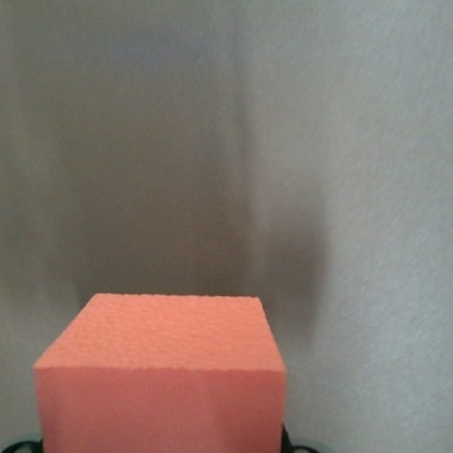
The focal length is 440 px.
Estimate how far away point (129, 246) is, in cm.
18.0
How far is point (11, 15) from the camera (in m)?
0.169
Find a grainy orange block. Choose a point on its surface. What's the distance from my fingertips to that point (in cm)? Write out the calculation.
Where the fingertips would meet: pixel (174, 427), depth ≈ 16.4 cm
Grainy orange block: pixel (159, 388), depth ≈ 10.0 cm
Ahead = object depth - fingertip depth = 10.0 - 16.4 = -6.4 cm
Right of the fingertips ≈ 0.1 cm
Down from the fingertips ≈ -3.3 cm
Straight-line distance = √(ahead² + right² + down²) = √((-6.4)² + 0.1² + (-3.3)²) = 7.2 cm
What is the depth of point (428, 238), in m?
0.157
